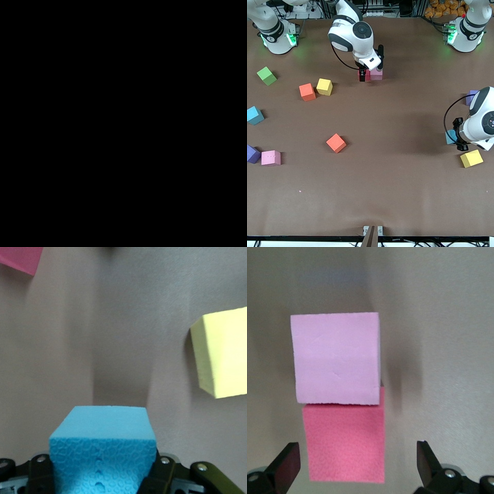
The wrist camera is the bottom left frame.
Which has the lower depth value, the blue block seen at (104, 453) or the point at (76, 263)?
the blue block seen at (104, 453)
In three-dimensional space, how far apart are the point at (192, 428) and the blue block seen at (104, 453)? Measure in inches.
I get 5.6 inches.
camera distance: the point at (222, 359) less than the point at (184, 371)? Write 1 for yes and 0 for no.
1
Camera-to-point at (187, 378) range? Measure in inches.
8.4 inches.
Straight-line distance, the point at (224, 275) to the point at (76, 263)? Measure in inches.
Somewhere around 6.1 inches.
